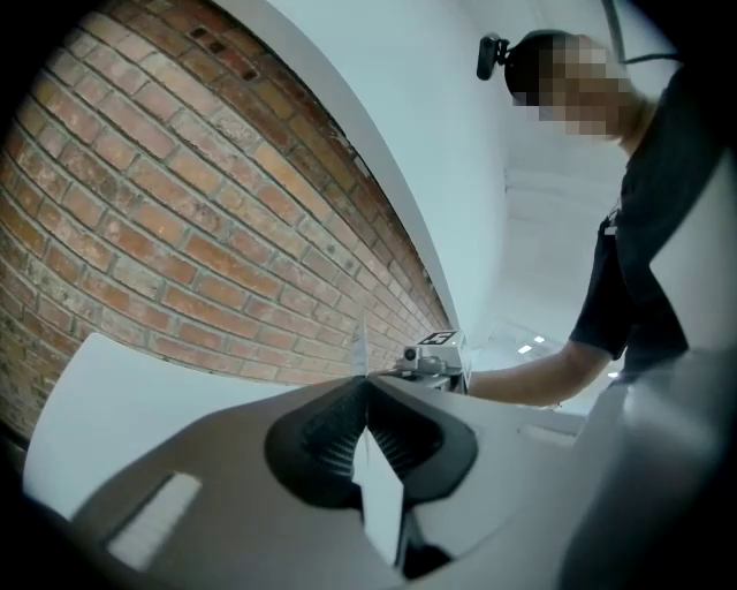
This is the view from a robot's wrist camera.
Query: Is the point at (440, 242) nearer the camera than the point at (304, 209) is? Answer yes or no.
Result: no
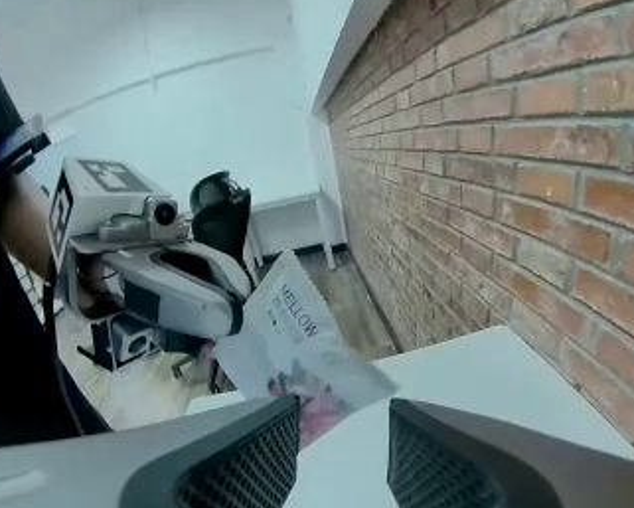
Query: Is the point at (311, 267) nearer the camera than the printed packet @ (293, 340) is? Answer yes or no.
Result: no
